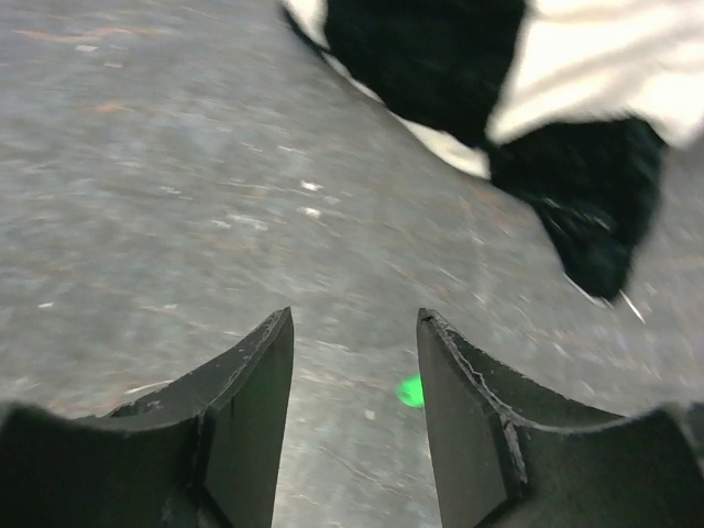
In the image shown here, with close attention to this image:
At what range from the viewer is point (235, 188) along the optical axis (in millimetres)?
393

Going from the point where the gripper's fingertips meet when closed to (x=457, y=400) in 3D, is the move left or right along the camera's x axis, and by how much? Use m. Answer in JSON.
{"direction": "right", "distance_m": 0.019}

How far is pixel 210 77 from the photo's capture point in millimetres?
452

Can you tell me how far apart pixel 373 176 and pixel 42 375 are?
11.34 inches

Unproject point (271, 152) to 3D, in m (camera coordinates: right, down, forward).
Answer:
(-0.068, -0.094, 0.404)

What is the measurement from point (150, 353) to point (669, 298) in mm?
358

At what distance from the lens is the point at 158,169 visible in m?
0.414

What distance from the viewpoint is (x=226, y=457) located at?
0.250ft

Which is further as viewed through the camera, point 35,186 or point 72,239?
point 35,186

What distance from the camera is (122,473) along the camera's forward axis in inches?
1.92

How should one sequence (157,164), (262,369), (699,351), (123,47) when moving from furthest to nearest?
(123,47), (157,164), (699,351), (262,369)

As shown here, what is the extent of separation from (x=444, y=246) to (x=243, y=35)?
0.302 m

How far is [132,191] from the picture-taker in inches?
16.03

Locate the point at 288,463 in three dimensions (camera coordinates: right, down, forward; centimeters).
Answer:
(-4.0, 12.6, 29.9)

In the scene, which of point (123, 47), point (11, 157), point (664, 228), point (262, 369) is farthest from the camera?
point (123, 47)

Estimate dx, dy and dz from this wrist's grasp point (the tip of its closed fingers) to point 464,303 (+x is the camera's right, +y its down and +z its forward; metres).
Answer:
(0.077, 0.010, 0.176)

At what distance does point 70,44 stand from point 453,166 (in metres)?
0.427

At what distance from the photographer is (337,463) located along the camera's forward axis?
295mm

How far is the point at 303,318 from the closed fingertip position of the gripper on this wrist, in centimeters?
19.2

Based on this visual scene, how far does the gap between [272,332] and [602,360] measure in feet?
0.835

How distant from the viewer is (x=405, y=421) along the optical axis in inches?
11.77

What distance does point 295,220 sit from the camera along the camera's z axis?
37.2 centimetres

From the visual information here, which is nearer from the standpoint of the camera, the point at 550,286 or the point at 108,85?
the point at 550,286

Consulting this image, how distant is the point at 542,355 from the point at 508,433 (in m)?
0.265

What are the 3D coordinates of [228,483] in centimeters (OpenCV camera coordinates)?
(-2.0, 3.6, 7.7)

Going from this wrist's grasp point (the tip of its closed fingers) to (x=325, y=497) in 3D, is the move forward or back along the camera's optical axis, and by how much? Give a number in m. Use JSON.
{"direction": "forward", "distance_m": 0.138}
